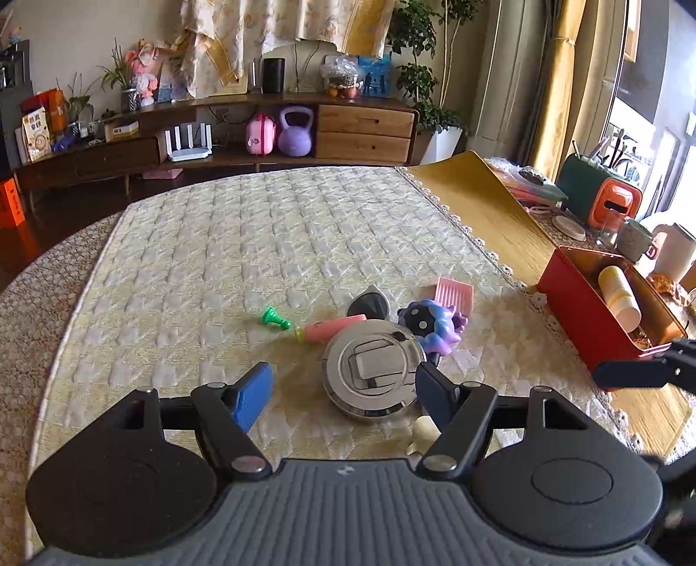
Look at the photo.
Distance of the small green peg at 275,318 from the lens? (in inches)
I'd estimate 11.2 inches.
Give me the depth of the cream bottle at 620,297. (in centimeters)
It's about 30.6 centimeters away.
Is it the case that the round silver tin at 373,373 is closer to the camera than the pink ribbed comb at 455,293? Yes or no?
yes
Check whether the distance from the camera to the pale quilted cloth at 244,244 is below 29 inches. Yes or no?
yes
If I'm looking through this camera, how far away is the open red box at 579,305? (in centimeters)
Looks like 29.8 centimeters.
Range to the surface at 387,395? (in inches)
I'd estimate 8.3 inches.
